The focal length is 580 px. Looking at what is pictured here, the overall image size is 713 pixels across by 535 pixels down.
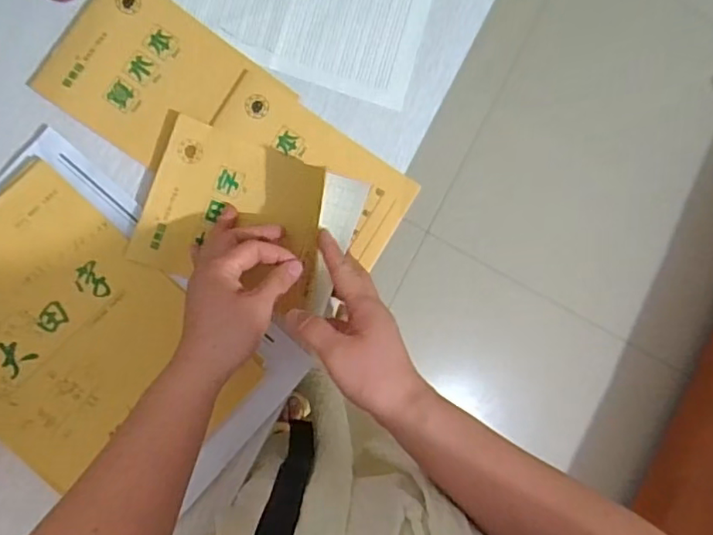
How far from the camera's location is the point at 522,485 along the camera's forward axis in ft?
1.14

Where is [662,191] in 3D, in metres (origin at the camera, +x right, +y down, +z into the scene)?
(0.756, -0.186, 1.449)

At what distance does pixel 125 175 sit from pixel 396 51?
26.5 centimetres

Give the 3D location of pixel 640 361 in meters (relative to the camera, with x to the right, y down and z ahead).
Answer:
(0.712, 0.238, 1.453)

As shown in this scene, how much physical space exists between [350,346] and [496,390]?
105.9 cm

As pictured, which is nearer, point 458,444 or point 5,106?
point 458,444

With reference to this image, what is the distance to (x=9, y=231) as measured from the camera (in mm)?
471

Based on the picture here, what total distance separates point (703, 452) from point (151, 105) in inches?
49.82

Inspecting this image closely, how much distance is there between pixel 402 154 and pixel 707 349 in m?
1.18

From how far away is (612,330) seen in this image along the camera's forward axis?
1.40 metres

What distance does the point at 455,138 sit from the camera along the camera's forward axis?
129.5 centimetres

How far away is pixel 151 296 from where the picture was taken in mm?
495

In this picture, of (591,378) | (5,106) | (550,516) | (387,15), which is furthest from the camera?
(591,378)

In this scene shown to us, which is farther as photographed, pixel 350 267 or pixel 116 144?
pixel 116 144

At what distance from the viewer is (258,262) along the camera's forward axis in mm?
451

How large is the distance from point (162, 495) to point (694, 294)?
1452mm

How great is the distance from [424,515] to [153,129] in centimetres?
37.8

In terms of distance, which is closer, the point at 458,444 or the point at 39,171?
the point at 458,444

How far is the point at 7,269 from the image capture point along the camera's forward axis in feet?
1.55

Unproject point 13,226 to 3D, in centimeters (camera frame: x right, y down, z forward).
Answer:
(-27.7, -3.2, 47.1)

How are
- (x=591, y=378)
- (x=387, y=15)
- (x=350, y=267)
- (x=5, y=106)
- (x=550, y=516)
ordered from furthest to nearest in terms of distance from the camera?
(x=591, y=378) > (x=387, y=15) > (x=5, y=106) > (x=350, y=267) > (x=550, y=516)

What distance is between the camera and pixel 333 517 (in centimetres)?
37.6

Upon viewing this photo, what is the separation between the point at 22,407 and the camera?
18.45 inches
